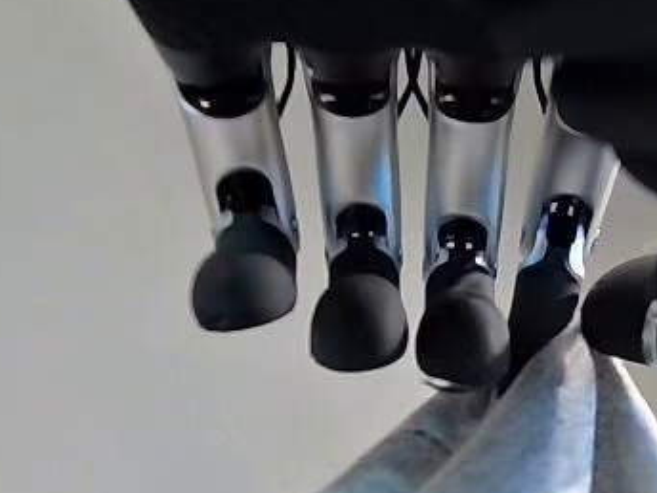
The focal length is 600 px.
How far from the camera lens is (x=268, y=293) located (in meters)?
0.114

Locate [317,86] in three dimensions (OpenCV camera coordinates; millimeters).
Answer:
(-2, -32, 132)

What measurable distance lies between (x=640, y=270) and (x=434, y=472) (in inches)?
2.13

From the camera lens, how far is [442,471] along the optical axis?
0.105 m

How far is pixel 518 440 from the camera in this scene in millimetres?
103

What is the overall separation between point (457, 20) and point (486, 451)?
0.240 ft

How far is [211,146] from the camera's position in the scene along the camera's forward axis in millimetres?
124

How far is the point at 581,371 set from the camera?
0.115 metres

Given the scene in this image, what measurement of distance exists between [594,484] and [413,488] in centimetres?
3.5

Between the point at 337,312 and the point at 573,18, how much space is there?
2.83 inches

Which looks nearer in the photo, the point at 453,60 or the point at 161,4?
the point at 161,4

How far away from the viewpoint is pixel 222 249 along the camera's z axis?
0.120 m

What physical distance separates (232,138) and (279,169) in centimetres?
1.1

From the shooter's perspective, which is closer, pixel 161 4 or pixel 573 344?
pixel 161 4

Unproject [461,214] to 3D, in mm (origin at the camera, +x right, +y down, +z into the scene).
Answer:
(30, -7, 134)

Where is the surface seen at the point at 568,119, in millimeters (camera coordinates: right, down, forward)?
(26, -14, 66)

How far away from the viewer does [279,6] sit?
0.072 meters

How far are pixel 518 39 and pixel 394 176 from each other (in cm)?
8.0

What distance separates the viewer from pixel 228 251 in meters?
0.119

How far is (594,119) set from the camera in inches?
2.47
